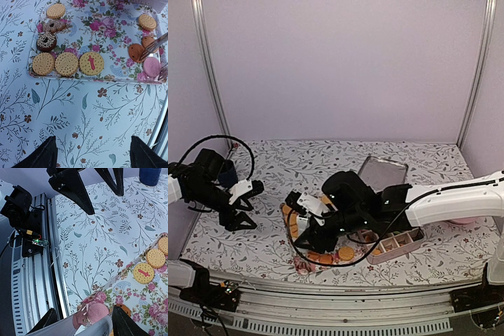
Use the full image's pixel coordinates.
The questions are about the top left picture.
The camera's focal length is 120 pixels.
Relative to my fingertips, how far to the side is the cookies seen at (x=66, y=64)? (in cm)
For the cookies seen at (x=66, y=64): 5.2 centimetres left.
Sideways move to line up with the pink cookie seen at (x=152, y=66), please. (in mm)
126 millimetres right to line up with the pink cookie seen at (x=152, y=66).
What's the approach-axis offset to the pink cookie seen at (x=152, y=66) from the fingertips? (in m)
0.165 metres along the approach axis.
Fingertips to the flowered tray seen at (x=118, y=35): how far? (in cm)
Close to 22.5 centimetres.
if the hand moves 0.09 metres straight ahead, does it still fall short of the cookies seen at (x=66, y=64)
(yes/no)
yes
